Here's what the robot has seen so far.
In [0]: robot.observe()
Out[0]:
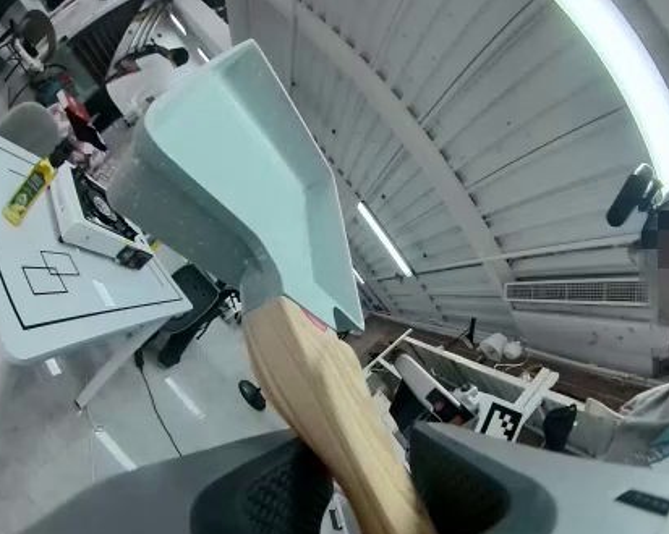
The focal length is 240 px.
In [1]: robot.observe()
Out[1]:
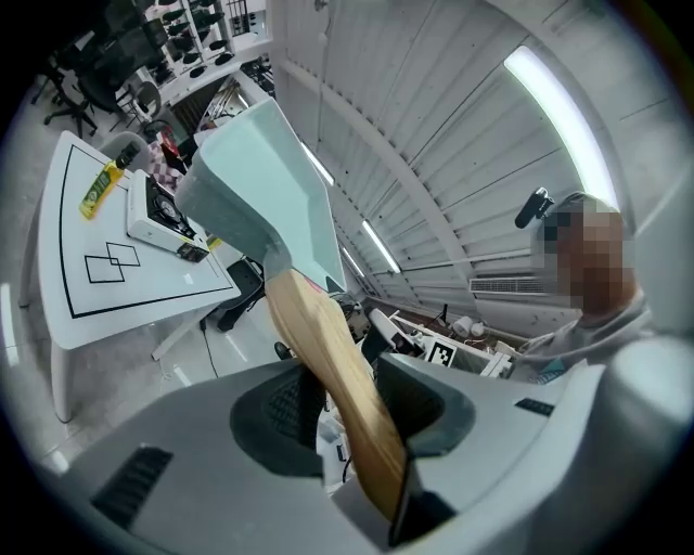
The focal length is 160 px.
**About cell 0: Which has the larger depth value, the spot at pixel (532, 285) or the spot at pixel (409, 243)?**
The spot at pixel (409, 243)

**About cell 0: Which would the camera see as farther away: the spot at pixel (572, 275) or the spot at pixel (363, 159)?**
The spot at pixel (363, 159)

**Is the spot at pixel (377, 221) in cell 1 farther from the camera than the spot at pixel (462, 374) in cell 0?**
Yes

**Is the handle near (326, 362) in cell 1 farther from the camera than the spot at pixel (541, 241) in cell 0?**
No

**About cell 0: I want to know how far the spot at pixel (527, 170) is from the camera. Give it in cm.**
144 centimeters

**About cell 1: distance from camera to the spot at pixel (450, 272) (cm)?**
248 centimeters

